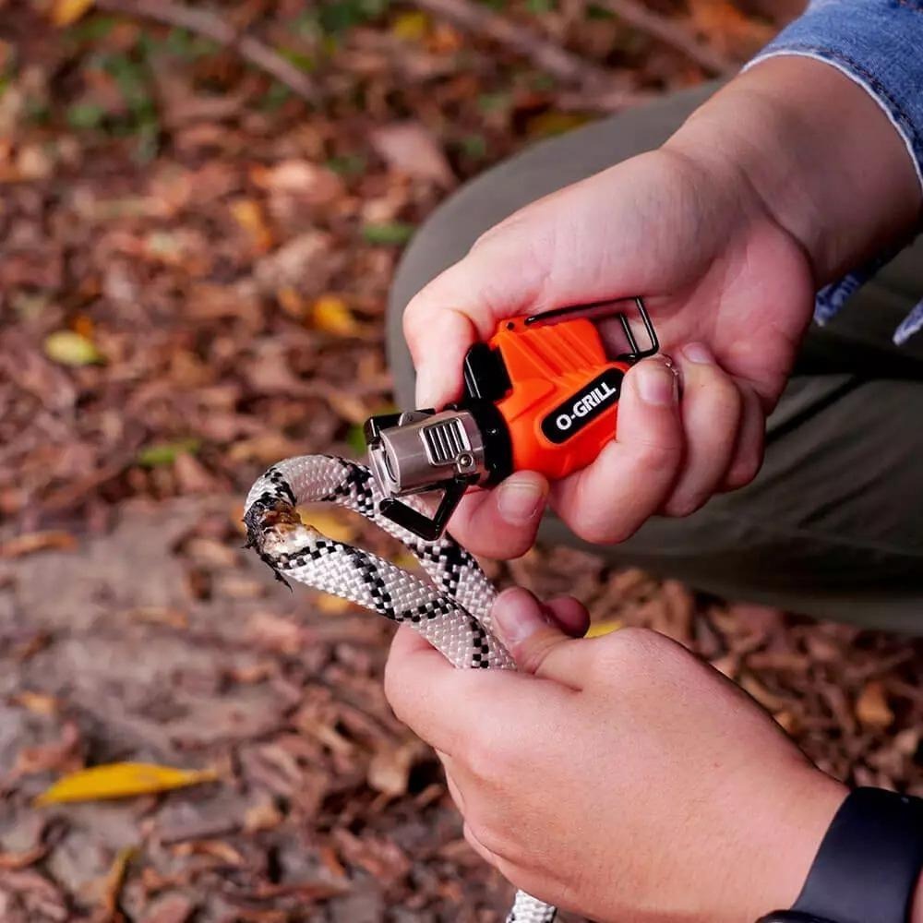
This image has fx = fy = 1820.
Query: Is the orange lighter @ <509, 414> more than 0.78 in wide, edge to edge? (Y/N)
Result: Y.
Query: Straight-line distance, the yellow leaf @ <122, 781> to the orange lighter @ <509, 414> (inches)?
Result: About 8.8 in.
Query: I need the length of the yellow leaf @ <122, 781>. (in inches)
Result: About 2.4 in.
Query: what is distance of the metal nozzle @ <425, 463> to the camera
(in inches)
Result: About 18.0 in.
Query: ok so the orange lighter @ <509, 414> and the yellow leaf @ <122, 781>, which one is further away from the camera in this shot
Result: The yellow leaf.
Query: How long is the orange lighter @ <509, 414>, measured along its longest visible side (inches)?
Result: About 3.3 in.
